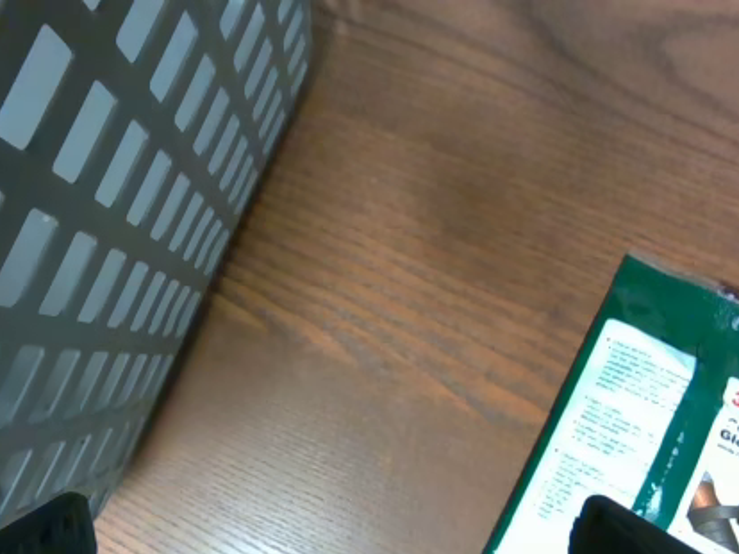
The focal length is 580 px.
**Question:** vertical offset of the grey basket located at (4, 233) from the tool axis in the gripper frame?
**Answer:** Just 32 mm up.

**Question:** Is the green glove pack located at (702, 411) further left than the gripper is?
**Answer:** no

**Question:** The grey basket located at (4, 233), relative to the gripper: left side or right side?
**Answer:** Hmm, left.

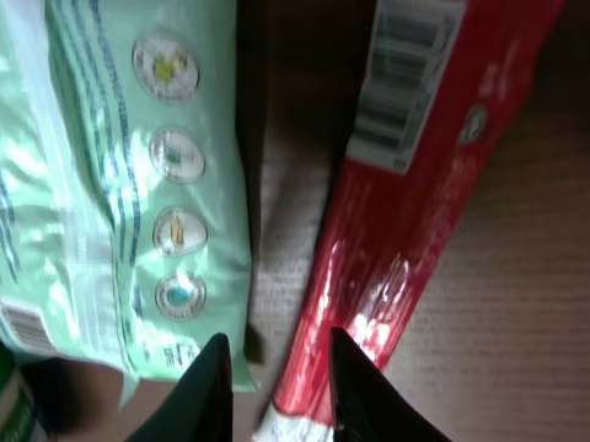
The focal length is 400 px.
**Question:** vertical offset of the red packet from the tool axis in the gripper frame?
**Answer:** Just 70 mm up.

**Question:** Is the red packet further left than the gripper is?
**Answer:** no

